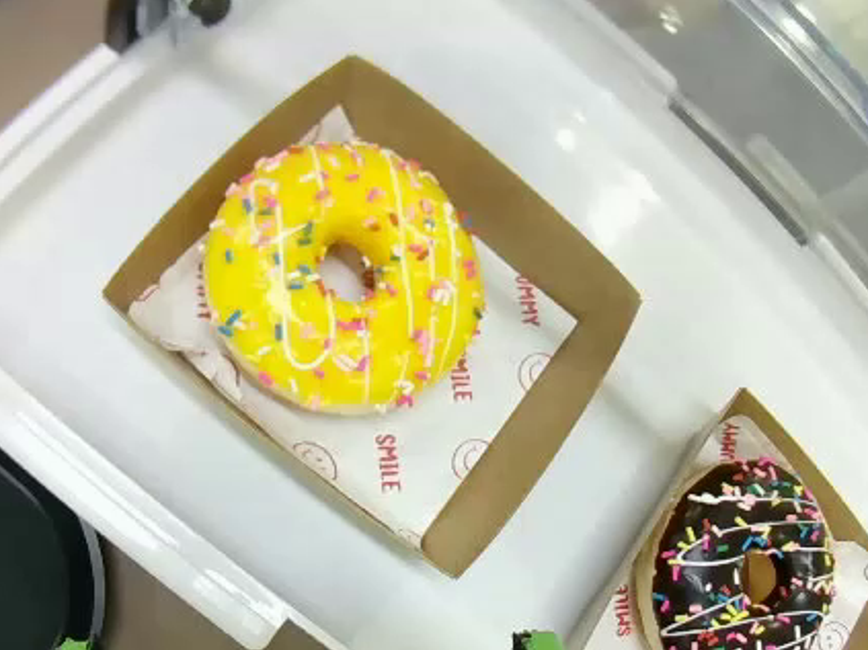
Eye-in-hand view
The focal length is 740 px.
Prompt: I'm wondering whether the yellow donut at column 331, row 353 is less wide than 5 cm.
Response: no

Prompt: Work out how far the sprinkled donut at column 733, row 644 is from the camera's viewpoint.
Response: ~23.7 cm

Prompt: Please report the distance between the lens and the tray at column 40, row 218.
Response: ~23.5 cm

